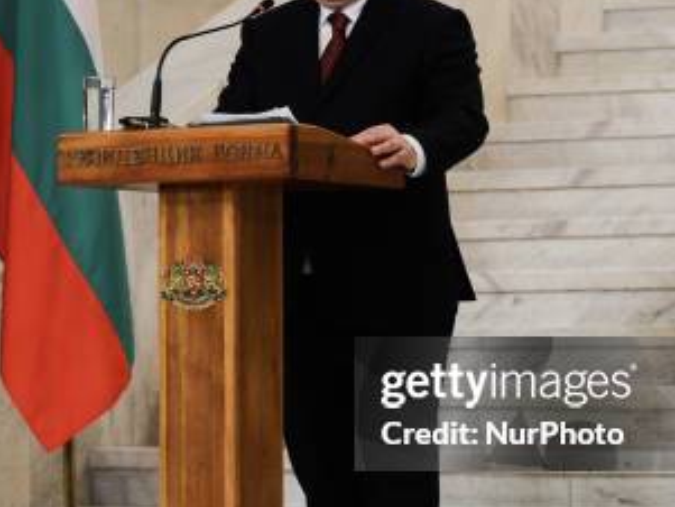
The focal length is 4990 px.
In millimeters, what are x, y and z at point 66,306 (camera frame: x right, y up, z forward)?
(-670, -130, 12317)

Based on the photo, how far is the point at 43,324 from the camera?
12.3m

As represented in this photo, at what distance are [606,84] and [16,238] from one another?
218 inches

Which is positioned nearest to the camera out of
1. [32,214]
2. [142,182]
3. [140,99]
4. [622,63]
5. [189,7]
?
[142,182]

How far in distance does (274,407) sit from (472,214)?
671 cm

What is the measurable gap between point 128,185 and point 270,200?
31 cm

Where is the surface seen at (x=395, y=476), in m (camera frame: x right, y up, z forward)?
(0.12, -0.45, 10.13)

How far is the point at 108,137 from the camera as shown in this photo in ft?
30.7

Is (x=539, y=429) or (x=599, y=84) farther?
(x=599, y=84)

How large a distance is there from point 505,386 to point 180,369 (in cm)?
392

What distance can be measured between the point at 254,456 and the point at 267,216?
1.54ft

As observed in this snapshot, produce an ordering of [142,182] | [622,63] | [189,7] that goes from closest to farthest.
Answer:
[142,182] → [622,63] → [189,7]

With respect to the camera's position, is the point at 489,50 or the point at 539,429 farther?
the point at 489,50

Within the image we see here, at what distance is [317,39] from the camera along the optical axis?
10440mm

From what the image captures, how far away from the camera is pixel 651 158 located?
1665cm

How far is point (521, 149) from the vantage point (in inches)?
670

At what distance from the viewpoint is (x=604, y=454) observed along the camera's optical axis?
13134mm

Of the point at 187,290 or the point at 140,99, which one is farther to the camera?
the point at 140,99

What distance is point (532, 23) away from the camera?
17938mm

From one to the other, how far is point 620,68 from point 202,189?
873 centimetres

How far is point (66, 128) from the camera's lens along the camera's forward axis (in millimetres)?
12449

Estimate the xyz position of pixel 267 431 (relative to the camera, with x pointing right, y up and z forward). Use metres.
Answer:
(-0.13, -0.34, 9.58)

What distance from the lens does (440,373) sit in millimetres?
10401
